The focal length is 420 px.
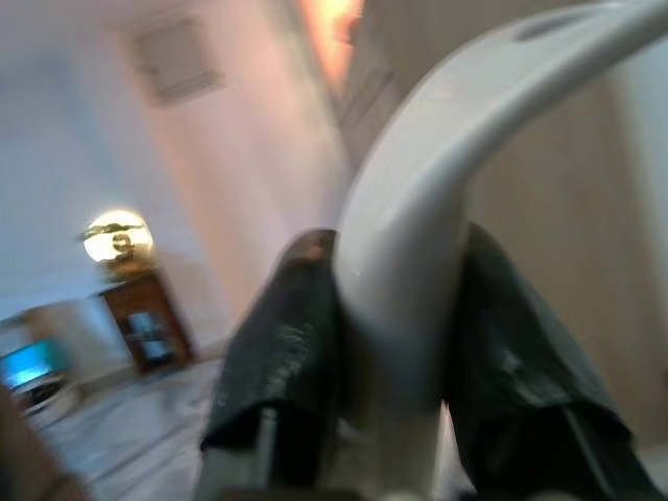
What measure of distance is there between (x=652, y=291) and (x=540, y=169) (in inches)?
16.00

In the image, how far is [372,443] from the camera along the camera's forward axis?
77 mm

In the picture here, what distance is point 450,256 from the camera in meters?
0.060

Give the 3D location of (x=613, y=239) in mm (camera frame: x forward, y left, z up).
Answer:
(953, -635, 14)

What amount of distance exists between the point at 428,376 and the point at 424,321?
0.038 feet

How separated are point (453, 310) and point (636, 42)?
0.051m

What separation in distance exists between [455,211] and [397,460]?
50 millimetres

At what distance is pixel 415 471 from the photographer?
8.1 cm

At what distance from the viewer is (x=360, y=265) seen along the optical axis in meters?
0.062

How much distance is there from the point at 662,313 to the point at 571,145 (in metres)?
0.465

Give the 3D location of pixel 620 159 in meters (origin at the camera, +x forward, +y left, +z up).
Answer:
(0.922, -0.630, 0.190)

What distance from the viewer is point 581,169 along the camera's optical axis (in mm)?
923

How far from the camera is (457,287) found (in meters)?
0.065

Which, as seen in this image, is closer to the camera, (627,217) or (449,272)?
(449,272)

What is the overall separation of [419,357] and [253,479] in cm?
3.4

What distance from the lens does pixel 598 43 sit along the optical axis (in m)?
0.065

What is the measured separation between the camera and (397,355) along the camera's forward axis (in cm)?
6.7

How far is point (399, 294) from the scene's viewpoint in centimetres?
6.2

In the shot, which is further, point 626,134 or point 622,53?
point 626,134

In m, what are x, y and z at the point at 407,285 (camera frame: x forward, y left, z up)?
(0.061, -0.011, -0.006)
